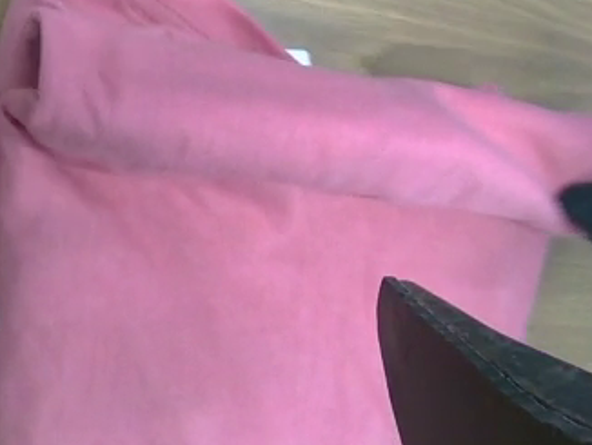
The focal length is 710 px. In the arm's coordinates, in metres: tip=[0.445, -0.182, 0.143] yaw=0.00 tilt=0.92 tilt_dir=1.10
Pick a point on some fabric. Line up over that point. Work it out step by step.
Fabric: pixel (200, 204)
Going straight down, the gripper lands at: (43, 241)
Offset right in the image ≈ 0.058 m
Offset up in the image ≈ 0.009 m
Image right, in the arm's axes = (cos(yaw), sin(yaw)) = (cos(0.00), sin(0.00)) = (1.000, 0.000)
Image up, in the arm's axes = (-sin(yaw), cos(yaw)) = (0.000, 1.000)
Move = offset right × image right + offset up × image up = 0.058 × (1.000, 0.000) + 0.009 × (0.000, 1.000) = (0.058, 0.009) m
Goal = tip + move = (0.445, -0.182) + (0.058, 0.009) = (0.503, -0.173) m
Distance to move = √(0.058² + 0.009²) = 0.059 m
Already lined up (within 0.02 m)? 0.059 ≥ 0.02, so no
